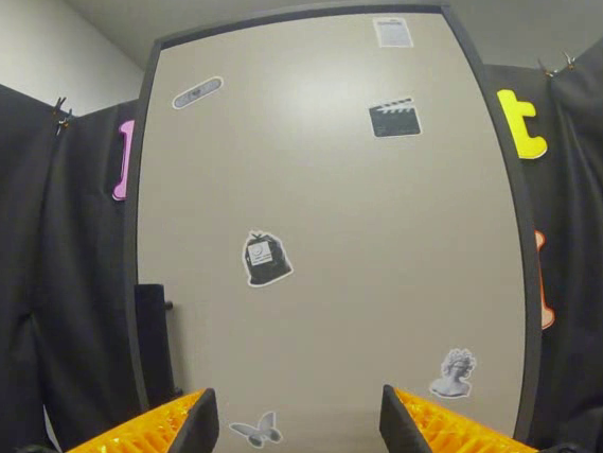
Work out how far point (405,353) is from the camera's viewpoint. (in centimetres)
The z-distance from the camera to point (405,353) is 25.0 centimetres.
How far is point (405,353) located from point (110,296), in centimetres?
Going straight from point (405,353) to point (110,296) covers 98.1 centimetres.
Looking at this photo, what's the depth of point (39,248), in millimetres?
From where the picture was taken, point (39,248) is about 967 millimetres away.
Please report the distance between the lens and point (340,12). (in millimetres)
Looking through the camera, point (340,12) is about 330 millimetres away.
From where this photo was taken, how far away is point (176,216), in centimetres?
Point (176,216) has a depth from the camera of 30.4 centimetres.
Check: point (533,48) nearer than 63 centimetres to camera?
Nope
